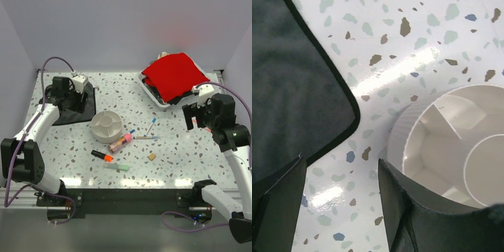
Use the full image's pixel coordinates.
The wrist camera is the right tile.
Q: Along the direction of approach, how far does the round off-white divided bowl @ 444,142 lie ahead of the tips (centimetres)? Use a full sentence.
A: The along-axis distance from the fingertips to the round off-white divided bowl @ 444,142 works out to 4.5 centimeters.
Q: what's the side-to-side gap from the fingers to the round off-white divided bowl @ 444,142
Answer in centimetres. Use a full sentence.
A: Relative to the jaws, the side-to-side position of the round off-white divided bowl @ 444,142 is 10.1 centimeters to the right.
